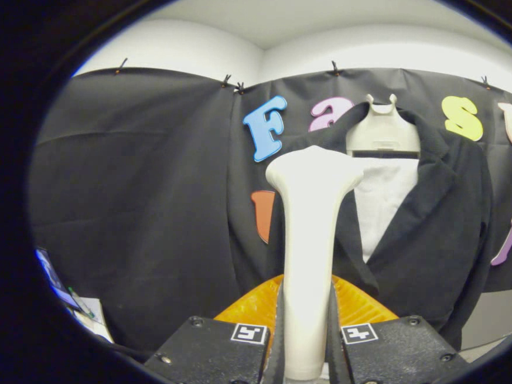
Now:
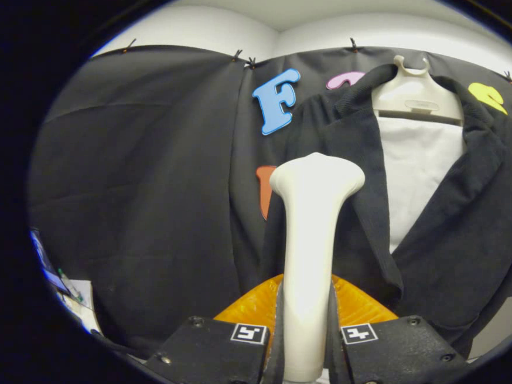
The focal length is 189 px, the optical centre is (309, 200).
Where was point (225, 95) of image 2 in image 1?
[218, 123]
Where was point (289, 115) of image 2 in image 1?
[278, 142]
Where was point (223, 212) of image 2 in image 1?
[222, 233]
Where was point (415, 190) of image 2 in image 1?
[380, 215]
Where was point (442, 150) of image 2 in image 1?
[400, 182]
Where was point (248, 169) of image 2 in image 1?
[243, 194]
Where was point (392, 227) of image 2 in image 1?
[364, 243]
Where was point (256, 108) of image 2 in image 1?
[248, 135]
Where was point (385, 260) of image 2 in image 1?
[361, 267]
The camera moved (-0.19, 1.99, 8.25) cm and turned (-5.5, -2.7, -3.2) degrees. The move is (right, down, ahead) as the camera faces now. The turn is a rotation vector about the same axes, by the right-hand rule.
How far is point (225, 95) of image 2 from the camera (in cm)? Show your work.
Same point in image 1: (218, 123)
Lens distortion: too large to triangulate
Depth ≈ 71.4 cm
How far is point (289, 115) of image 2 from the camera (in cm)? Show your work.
Same point in image 1: (278, 142)
Lens distortion: too large to triangulate
Depth ≈ 69.2 cm
